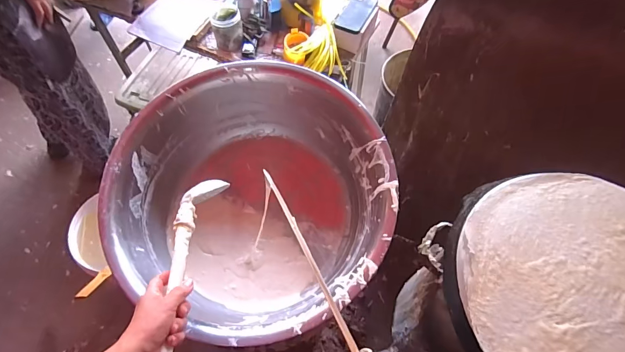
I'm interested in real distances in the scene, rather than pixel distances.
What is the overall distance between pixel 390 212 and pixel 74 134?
3.645ft

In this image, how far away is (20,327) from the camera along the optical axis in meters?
1.170

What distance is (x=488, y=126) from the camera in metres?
1.058

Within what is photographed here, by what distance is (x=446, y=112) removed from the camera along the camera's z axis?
3.449 ft

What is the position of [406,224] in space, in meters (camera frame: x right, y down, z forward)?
(0.343, 0.179, 1.308)

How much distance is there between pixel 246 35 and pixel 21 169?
4.189 ft

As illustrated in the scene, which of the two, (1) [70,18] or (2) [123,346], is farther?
(1) [70,18]

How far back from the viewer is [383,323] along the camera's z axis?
1257 mm

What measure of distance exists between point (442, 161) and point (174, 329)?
0.958 meters

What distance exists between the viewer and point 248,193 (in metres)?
0.862

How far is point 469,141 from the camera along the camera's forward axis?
1.087 m

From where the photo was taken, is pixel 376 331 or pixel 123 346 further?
pixel 376 331

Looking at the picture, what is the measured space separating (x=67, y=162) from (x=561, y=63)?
179.8cm

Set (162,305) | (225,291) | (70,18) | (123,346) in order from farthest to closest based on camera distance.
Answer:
1. (70,18)
2. (225,291)
3. (162,305)
4. (123,346)

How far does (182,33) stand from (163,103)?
0.412 m

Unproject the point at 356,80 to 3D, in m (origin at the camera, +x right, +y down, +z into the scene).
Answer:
(0.188, -0.410, 1.553)

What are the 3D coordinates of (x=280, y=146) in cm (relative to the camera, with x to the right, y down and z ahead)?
(-8.3, -7.4, 91.2)

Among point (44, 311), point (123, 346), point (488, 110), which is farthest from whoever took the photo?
point (44, 311)

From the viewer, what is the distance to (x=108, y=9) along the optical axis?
44.00 inches

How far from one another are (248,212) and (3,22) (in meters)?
0.748

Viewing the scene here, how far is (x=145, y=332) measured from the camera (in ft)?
1.358

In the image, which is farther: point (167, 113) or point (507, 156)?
point (507, 156)

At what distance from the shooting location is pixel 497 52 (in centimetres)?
93.6
